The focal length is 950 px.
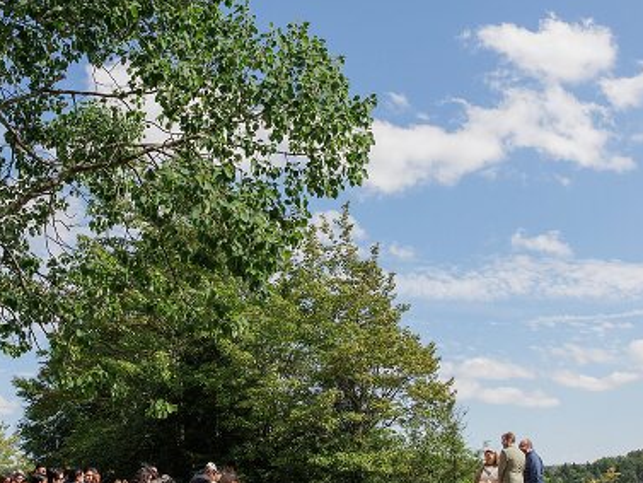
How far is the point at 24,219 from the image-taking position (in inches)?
560

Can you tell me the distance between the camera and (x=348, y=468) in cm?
2797

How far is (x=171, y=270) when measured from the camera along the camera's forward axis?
14.1 meters

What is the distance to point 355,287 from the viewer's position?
30.5 m

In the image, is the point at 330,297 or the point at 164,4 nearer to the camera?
the point at 164,4

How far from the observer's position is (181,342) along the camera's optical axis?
29895 millimetres

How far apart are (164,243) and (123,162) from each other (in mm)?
1252

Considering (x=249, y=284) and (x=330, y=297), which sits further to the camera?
(x=330, y=297)

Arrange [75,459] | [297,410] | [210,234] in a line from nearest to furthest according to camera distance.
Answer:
[210,234], [297,410], [75,459]

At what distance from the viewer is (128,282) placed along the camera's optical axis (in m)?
15.2

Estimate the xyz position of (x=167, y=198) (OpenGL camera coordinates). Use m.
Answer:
(-2.01, 0.55, -12.33)

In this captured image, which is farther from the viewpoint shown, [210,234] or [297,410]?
[297,410]

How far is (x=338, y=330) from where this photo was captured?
28.8 m

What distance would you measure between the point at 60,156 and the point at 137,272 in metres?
2.01

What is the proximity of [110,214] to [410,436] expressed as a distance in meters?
18.4

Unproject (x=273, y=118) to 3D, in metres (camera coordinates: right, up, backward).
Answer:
(-0.66, 1.67, -12.94)

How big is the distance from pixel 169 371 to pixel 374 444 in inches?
267

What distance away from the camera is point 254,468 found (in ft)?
98.9

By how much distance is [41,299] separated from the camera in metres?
13.8

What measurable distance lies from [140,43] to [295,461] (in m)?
18.4

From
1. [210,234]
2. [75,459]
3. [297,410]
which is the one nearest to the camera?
[210,234]

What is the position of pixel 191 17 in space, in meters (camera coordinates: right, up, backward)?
(-1.80, 3.09, -13.13)

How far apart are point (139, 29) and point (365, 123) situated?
3451mm
